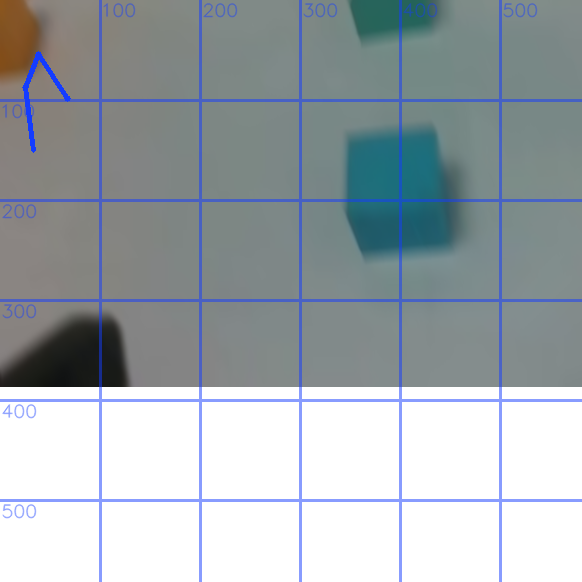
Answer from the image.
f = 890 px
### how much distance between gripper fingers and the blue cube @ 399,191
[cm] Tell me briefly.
The gap from the gripper tips to the blue cube @ 399,191 is around 25.1 cm.

